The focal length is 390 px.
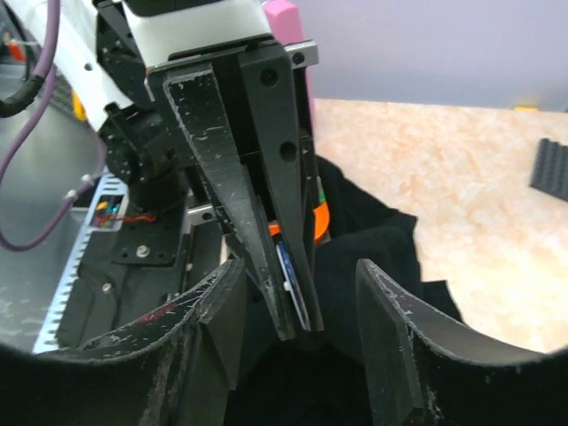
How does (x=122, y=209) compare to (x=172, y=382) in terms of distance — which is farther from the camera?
(x=122, y=209)

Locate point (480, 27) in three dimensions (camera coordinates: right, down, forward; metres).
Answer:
(0.340, -0.322, 0.639)

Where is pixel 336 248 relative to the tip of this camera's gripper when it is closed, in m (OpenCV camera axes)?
(0.055, 0.018, 0.286)

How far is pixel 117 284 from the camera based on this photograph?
1.409 ft

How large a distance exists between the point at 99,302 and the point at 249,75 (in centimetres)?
34.7

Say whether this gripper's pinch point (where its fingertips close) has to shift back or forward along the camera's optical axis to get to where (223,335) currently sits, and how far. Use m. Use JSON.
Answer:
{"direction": "back", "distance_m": 0.043}

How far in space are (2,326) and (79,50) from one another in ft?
0.917

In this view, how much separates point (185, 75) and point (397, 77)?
0.651 meters

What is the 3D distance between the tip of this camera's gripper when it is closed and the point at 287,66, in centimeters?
8.2

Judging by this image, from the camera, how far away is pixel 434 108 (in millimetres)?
676

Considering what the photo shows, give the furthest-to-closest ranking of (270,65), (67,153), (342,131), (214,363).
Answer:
(342,131) > (67,153) > (270,65) > (214,363)

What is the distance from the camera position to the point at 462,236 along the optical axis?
498mm

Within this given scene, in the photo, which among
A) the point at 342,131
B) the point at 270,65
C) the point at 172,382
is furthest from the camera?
the point at 342,131

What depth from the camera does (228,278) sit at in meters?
0.121

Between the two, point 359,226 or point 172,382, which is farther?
point 359,226

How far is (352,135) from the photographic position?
0.617 m

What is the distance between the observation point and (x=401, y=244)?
0.455 metres

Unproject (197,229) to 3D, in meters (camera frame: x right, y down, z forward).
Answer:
(-0.109, 0.021, 0.498)

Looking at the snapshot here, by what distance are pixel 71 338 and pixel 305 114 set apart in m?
0.337

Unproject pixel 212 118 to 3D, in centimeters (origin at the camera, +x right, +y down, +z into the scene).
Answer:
(-2.9, -3.9, 16.0)

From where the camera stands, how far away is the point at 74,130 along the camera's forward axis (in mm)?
582

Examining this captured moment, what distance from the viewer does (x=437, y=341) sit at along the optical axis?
72mm

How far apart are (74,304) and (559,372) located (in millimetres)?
456

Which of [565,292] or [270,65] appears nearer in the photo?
[270,65]

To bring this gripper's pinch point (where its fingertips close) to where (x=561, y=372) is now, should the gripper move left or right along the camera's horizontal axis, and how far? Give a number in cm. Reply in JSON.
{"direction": "right", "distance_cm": 1.9}

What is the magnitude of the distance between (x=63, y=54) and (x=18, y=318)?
0.264 metres

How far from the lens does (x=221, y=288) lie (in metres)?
0.111
